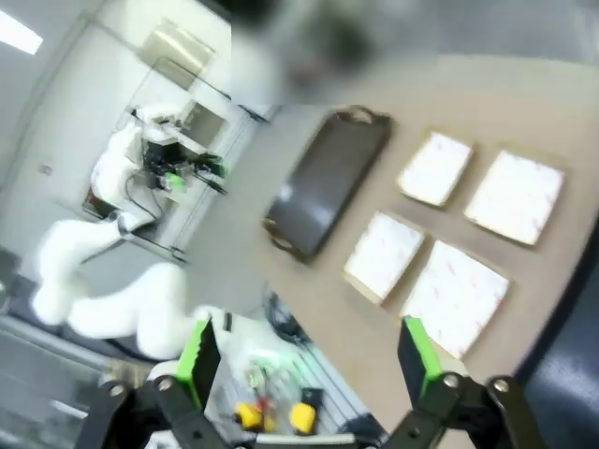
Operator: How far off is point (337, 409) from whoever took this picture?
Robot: About 69.0 centimeters
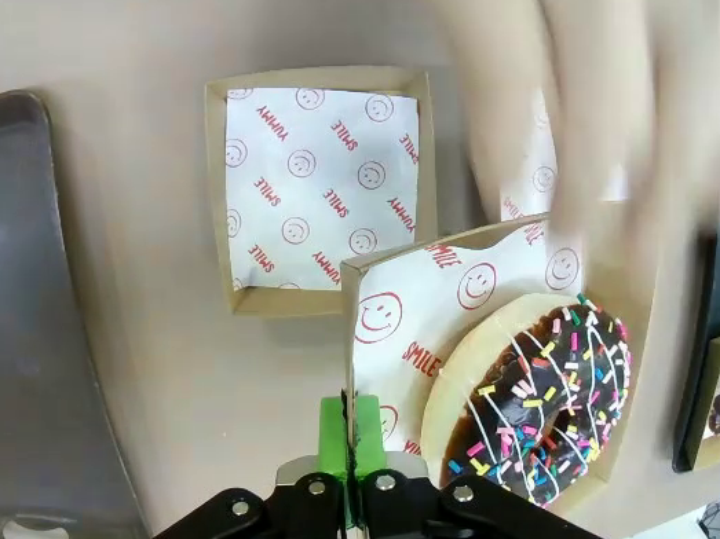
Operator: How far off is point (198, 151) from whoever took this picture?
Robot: About 30.0 centimeters
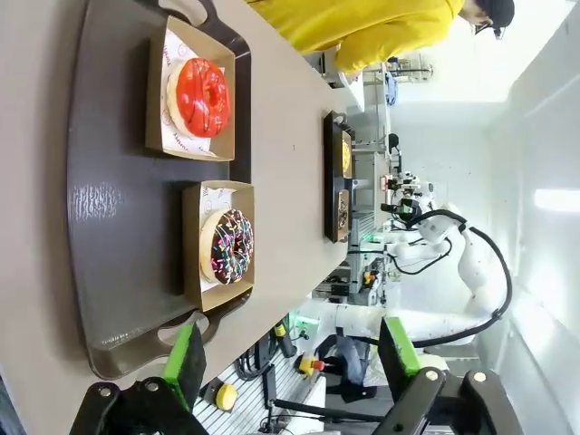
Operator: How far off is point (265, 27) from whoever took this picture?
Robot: About 54.9 centimeters
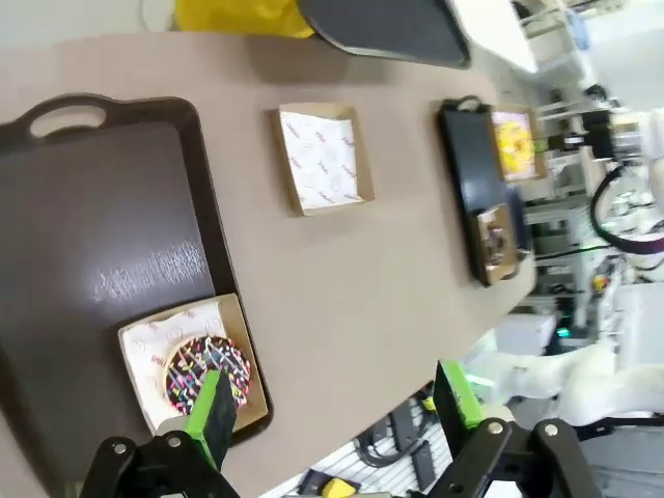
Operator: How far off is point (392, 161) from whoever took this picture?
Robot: About 59.9 centimeters
